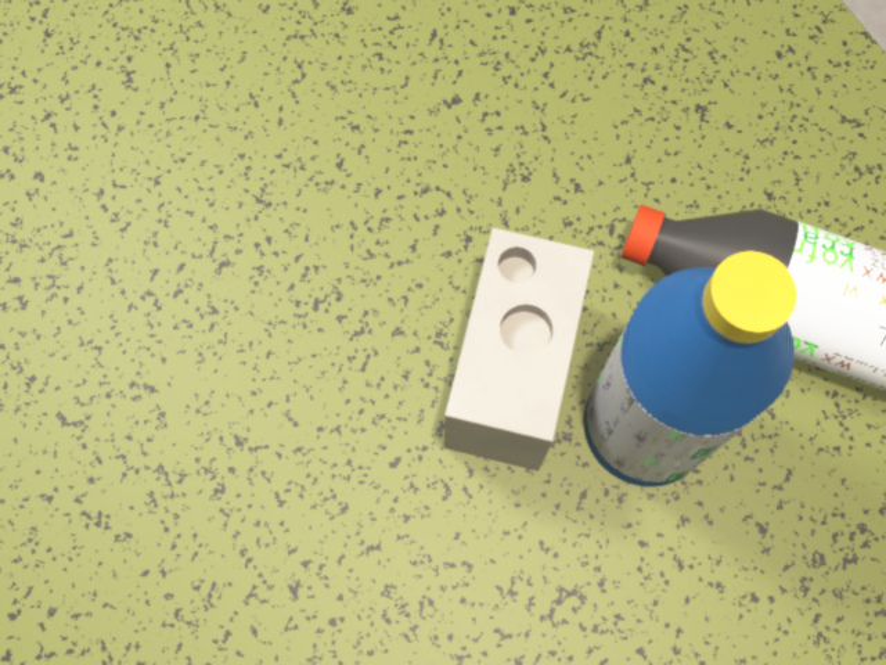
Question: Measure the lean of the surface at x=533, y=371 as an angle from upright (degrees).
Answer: 90 deg

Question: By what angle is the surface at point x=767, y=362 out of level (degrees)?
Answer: 63 deg

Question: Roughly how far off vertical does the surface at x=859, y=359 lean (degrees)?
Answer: 23 deg

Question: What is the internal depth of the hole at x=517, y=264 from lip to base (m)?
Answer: 0.013 meters

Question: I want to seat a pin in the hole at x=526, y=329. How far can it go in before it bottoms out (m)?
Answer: 0.011 meters

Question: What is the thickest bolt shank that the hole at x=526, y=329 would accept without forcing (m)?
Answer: 0.025 meters

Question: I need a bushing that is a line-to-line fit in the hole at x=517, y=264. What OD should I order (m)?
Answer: 0.019 meters

